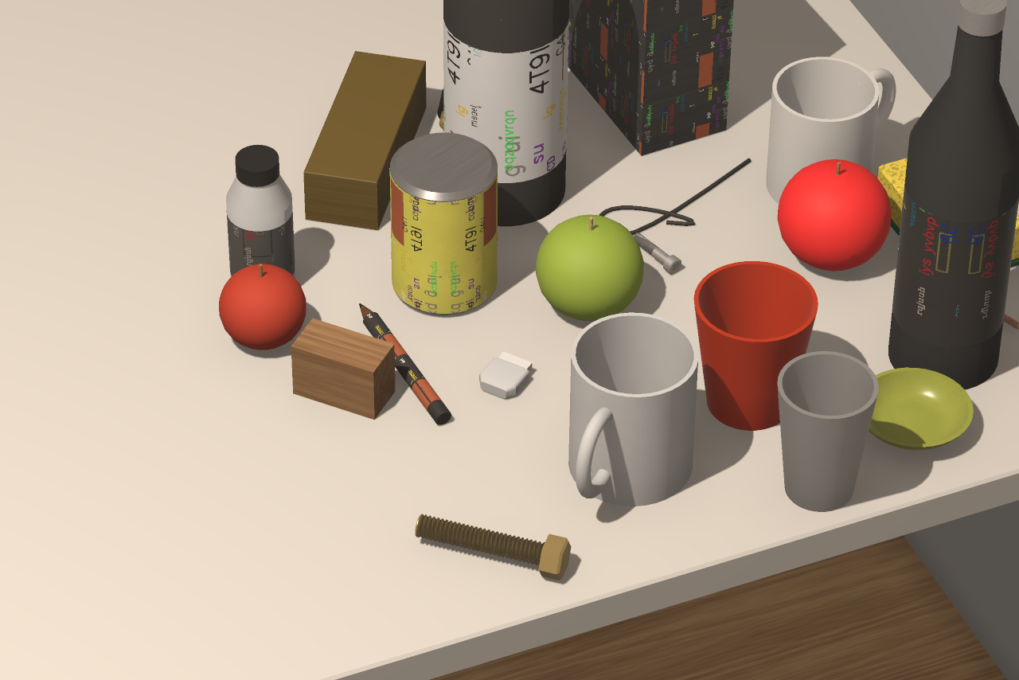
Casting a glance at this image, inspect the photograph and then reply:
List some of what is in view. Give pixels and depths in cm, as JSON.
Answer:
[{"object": "mug", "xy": [632, 409], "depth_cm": 236.3}]

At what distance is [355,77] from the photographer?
2692mm

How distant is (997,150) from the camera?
93.74 inches

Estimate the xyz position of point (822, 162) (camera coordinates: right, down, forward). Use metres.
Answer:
(0.220, -0.124, 2.581)

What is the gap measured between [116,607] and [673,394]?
1.254 ft

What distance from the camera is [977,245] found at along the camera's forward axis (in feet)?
7.943

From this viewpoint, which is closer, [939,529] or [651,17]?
[651,17]

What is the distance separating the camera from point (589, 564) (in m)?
2.378

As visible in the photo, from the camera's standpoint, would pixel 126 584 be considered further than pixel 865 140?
No

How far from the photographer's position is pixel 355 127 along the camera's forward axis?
8.689 ft

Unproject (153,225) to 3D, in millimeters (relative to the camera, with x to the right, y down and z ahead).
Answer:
(-255, -82, 2633)

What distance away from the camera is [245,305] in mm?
2497

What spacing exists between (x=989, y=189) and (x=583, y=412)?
0.301m

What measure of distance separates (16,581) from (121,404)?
0.584ft

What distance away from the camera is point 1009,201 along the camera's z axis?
7.912ft

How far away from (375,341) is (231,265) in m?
0.145

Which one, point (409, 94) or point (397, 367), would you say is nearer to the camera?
point (397, 367)

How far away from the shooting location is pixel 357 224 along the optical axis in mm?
2630
